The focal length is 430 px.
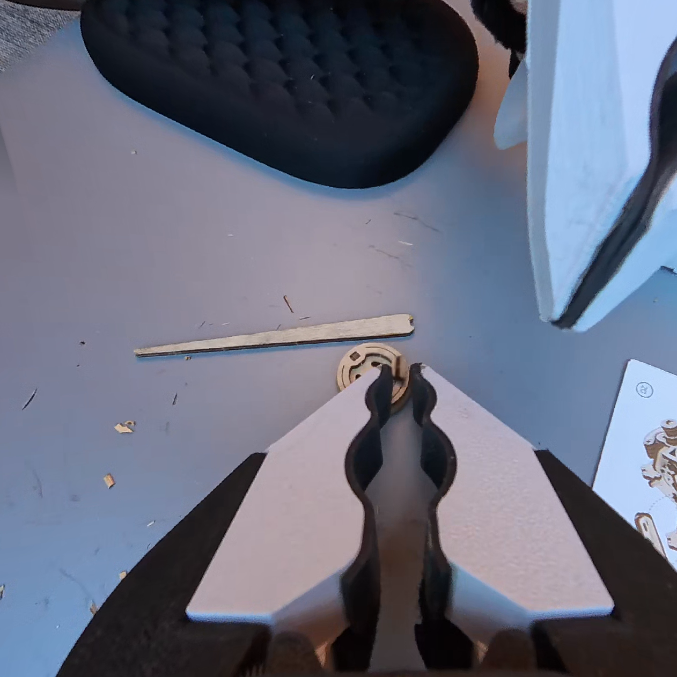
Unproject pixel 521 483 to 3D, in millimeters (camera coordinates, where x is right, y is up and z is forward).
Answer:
(37, -29, 78)

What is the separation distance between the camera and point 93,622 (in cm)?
6.4

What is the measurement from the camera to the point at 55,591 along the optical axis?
0.139 meters

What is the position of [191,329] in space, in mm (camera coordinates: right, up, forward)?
(-54, 1, 181)

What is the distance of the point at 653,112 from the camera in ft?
0.224

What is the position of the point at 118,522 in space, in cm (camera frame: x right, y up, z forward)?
(-7.0, -6.2, 14.8)

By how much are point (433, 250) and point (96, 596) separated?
0.173m

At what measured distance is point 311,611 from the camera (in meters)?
0.062

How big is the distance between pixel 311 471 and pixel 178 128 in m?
0.200

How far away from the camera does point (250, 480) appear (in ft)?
0.291

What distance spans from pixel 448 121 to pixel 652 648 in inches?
8.64

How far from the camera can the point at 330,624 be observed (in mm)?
65

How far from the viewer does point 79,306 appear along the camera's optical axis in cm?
19.1

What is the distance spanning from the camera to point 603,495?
0.131 meters

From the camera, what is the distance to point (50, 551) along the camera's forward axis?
0.146m
